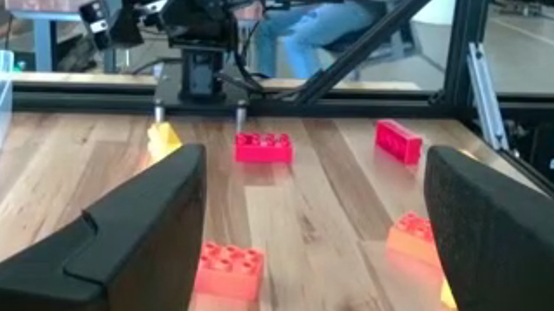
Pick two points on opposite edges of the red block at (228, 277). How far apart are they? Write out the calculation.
Real span ≈ 3.5 cm
Edges: (225, 296), (233, 247)
Apparent span = √((233 − 225)² + (296 − 247)²) = 50 px
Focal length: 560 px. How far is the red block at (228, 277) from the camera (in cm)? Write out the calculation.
Depth = focal length × real span / apparent span = 560 × 3.5 / 50 = 39.2 cm
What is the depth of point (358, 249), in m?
0.472
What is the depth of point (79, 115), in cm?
72.9
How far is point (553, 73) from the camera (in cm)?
342.1
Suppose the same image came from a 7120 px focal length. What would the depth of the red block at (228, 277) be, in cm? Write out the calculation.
Depth = focal length × real span / apparent span = 7120 × 3.5 / 50 = 498.4 cm
